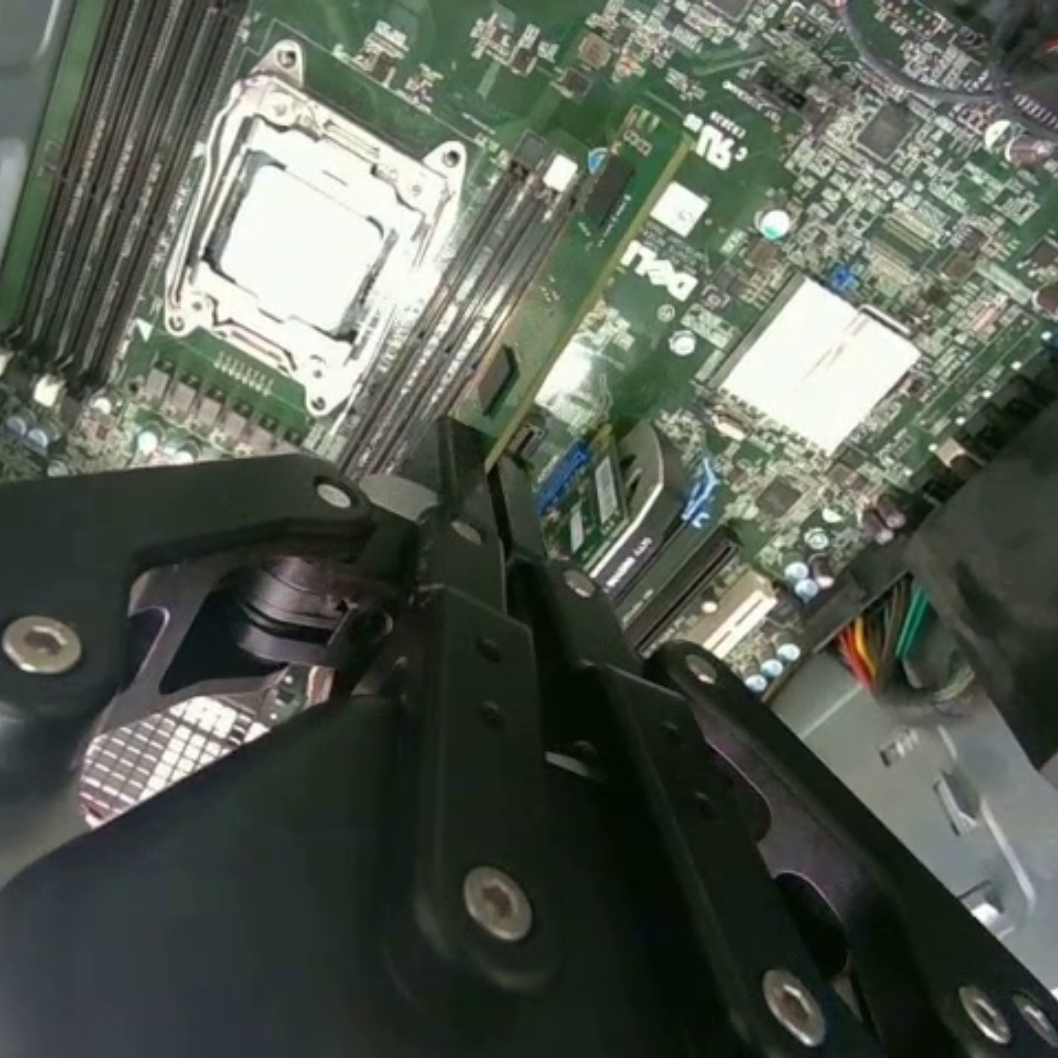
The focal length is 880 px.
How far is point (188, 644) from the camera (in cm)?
10.1
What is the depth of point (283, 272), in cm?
28.1
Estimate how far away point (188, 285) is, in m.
0.292
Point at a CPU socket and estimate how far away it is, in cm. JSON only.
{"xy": [316, 225], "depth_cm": 27.1}
